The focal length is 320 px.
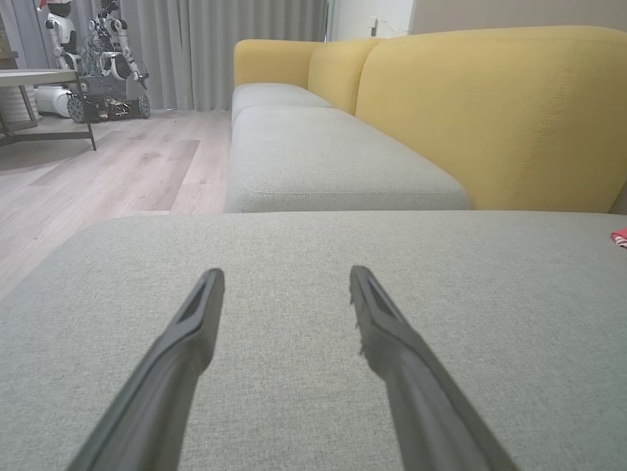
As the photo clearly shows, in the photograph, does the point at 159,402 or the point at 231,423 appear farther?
the point at 231,423

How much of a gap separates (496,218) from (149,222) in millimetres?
537

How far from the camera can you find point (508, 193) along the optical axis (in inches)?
29.59

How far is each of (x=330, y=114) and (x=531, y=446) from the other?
53.20 inches

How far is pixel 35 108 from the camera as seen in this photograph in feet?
8.417

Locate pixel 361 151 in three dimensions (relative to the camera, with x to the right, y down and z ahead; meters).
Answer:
(0.123, -0.219, 0.857)

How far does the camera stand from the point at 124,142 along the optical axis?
212.7 cm

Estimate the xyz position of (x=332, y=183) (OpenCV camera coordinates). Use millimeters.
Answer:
(40, -113, 707)

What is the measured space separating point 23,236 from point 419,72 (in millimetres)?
1467

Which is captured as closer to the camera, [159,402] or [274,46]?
[159,402]

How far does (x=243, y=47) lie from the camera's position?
2645 millimetres

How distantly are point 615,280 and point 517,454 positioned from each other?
28.7 centimetres

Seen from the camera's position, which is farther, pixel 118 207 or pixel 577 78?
pixel 118 207

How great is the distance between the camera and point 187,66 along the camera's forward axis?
3.282m

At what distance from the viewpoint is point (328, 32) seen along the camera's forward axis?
3.241 meters

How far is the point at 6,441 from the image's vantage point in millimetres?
175

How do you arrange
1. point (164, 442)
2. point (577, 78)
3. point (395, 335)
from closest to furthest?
point (164, 442), point (395, 335), point (577, 78)

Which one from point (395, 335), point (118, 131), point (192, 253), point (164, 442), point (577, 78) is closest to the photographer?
point (164, 442)

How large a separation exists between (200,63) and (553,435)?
3.880 metres

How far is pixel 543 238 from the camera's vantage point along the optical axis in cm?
46.4

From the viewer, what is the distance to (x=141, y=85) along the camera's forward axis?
289.4 centimetres

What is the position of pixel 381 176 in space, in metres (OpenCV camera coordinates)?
(0.151, -0.134, 0.746)

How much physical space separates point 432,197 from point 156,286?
62.0cm
